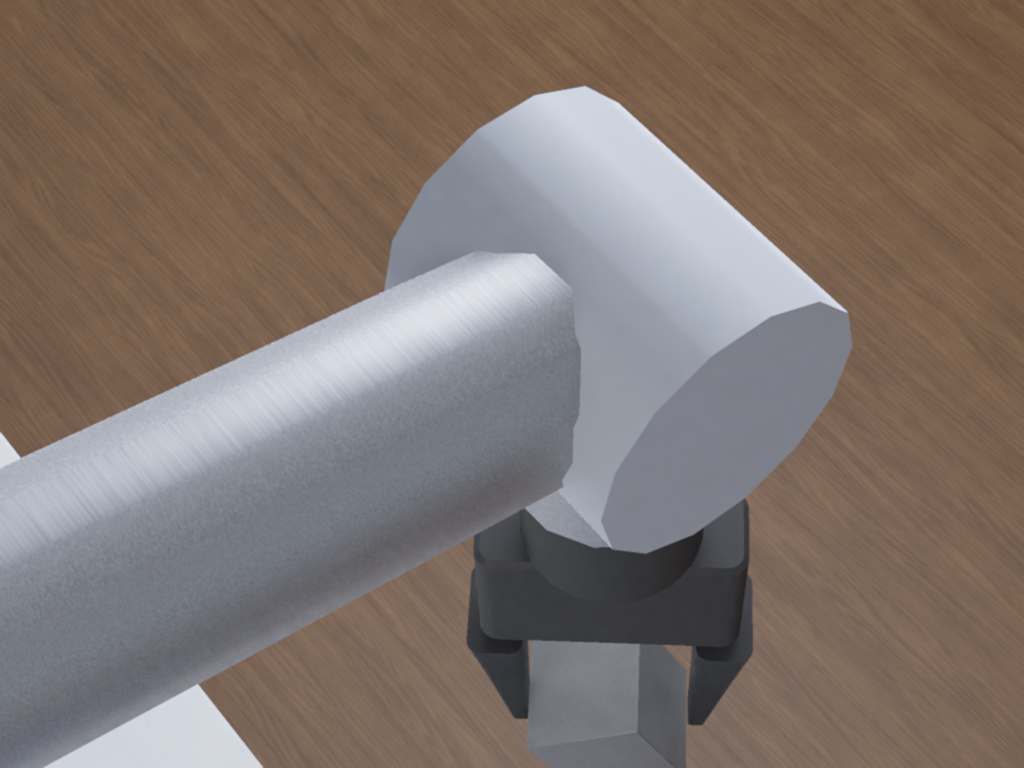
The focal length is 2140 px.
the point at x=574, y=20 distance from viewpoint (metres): 2.4
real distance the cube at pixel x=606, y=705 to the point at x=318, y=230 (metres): 1.5
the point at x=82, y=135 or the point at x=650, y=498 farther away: point at x=82, y=135
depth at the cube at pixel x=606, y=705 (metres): 0.8
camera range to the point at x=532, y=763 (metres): 1.9
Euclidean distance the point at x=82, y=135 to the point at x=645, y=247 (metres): 1.9
